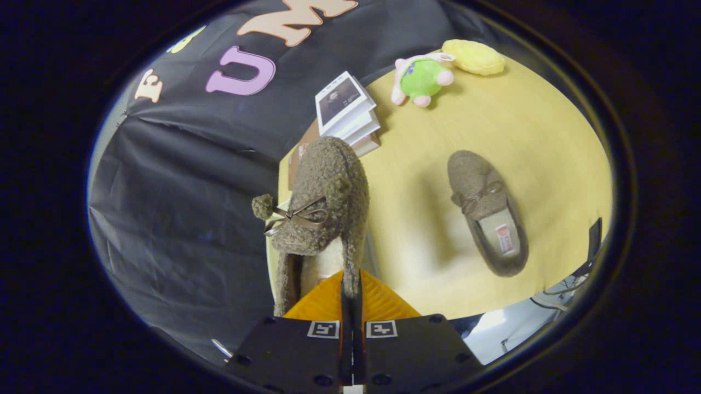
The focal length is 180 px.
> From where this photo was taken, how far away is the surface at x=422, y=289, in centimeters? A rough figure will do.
30 cm, roughly.
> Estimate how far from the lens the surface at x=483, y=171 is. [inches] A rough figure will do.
Close to 8 in.
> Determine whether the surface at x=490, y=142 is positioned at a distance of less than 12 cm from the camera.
No.
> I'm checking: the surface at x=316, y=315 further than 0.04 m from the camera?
Yes.
